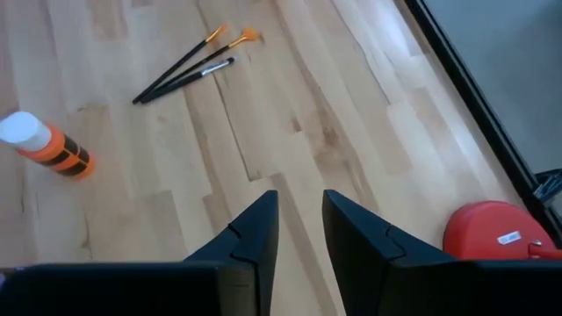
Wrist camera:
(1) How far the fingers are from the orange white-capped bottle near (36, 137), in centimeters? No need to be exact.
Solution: 24
